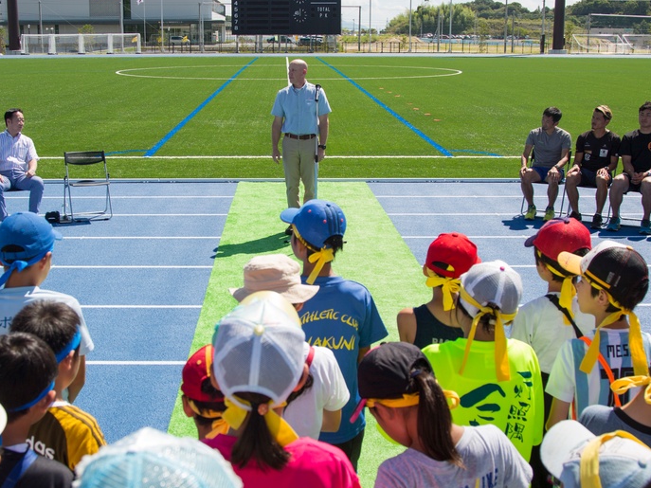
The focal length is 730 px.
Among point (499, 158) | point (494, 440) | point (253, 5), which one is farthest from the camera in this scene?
point (253, 5)

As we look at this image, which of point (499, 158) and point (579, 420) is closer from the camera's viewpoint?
point (579, 420)

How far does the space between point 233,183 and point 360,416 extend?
9.52 meters

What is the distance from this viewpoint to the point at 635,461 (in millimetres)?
1864

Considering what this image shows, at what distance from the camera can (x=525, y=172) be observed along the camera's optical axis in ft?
35.8

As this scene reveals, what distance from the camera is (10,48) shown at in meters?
61.8

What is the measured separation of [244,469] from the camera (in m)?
2.04

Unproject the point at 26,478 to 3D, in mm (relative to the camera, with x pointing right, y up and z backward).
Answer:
(-961, -754, -2328)

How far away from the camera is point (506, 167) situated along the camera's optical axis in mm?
14528

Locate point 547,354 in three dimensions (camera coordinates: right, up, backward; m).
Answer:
(1.21, -0.61, -4.10)

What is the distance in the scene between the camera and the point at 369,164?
14482 mm

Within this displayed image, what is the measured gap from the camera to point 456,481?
96.0 inches

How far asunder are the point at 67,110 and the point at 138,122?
3.81m

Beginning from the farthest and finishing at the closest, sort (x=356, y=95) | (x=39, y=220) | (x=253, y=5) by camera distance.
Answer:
(x=253, y=5), (x=356, y=95), (x=39, y=220)

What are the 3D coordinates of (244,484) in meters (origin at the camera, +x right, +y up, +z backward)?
(-0.23, -0.67, -2.06)

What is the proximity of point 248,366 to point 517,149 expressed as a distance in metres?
15.4

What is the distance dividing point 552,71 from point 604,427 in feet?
136

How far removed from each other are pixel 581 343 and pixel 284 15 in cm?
5529

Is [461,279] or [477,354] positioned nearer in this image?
[477,354]

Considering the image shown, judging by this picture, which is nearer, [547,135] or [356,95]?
[547,135]

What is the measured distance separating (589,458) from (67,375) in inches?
80.8

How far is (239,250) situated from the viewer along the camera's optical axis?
9.02 meters

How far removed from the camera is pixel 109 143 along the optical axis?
1650 centimetres
